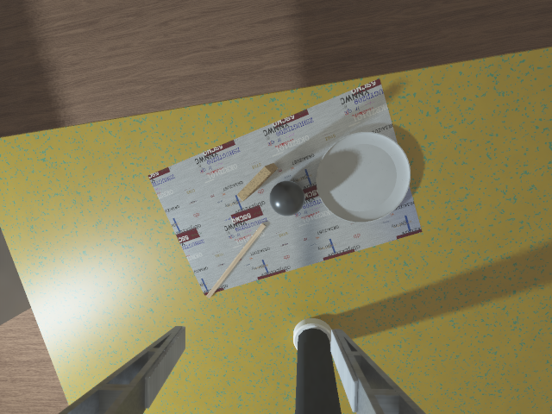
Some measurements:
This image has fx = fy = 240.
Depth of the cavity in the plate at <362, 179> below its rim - 0.4 inches
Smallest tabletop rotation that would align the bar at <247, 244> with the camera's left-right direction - 53°
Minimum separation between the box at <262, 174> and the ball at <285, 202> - 0.7 inches
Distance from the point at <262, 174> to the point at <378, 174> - 9.0 inches
